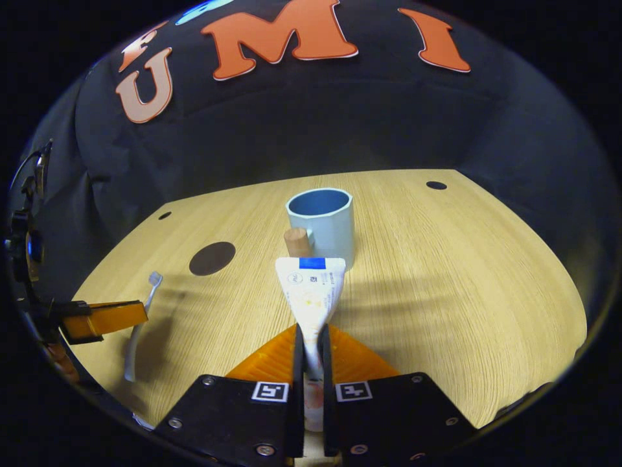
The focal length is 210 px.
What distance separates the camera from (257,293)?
24.4 centimetres

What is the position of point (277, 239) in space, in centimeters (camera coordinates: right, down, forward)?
(-5.5, 1.1, 34.0)

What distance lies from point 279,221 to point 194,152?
1.338ft

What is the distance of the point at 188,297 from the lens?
9.92 inches

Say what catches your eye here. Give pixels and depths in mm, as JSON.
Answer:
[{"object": "pale blue cup", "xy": [322, 224], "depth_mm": 208}, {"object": "desktop", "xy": [444, 291], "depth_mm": 193}, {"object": "toothpaste tube", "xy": [310, 296], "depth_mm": 138}]

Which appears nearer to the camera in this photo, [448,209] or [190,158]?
[448,209]

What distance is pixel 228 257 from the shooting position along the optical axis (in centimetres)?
31.9

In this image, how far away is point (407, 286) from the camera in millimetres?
213

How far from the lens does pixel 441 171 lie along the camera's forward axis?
485 millimetres

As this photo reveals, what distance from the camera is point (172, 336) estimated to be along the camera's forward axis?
195 mm

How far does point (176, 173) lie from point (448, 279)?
2.574 ft

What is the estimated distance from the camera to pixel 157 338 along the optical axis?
0.631 ft

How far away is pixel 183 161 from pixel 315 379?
0.708 m

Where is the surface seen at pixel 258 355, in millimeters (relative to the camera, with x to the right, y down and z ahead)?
(-29, 77, 95)

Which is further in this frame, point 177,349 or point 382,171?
point 382,171

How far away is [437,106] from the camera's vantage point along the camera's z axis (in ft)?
1.170

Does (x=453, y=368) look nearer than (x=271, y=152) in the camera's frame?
Yes

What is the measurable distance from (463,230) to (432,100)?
1.262 ft
